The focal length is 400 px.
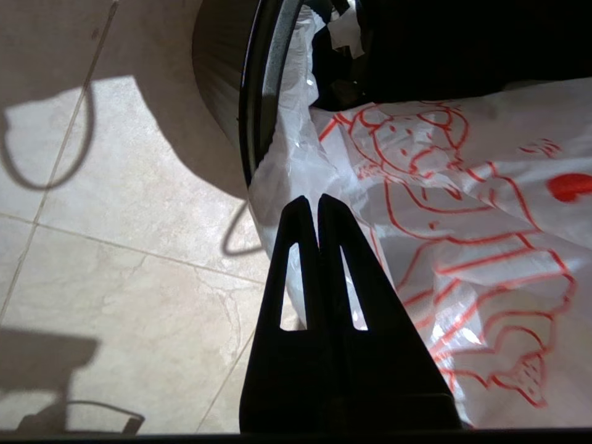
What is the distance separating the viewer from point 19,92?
34.5 centimetres

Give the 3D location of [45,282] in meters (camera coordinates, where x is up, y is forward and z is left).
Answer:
(-0.066, 0.427, 0.271)

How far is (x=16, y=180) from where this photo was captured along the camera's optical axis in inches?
14.76

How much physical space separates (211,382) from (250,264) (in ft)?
0.654

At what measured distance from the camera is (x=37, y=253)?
1.348ft

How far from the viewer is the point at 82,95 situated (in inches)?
14.46

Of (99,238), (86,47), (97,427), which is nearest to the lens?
(86,47)

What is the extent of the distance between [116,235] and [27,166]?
0.357 ft

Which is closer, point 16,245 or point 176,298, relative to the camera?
point 16,245

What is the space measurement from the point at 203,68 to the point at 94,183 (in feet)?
0.521

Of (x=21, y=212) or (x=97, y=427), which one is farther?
(x=97, y=427)

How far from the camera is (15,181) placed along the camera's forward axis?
374 mm

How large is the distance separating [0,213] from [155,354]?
253 mm

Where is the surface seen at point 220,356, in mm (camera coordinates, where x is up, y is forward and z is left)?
(-190, 569, 108)

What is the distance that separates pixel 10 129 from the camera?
0.355 metres

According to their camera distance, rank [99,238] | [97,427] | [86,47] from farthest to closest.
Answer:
[97,427], [99,238], [86,47]

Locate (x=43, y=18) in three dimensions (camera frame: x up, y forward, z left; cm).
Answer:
(16.8, 32.9, 20.9)

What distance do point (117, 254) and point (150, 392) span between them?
0.222m

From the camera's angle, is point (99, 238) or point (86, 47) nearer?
point (86, 47)

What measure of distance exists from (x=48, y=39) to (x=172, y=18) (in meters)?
0.107

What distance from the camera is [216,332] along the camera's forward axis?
0.547 m

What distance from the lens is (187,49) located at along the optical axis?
38.8 cm

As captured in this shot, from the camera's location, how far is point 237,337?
566 millimetres
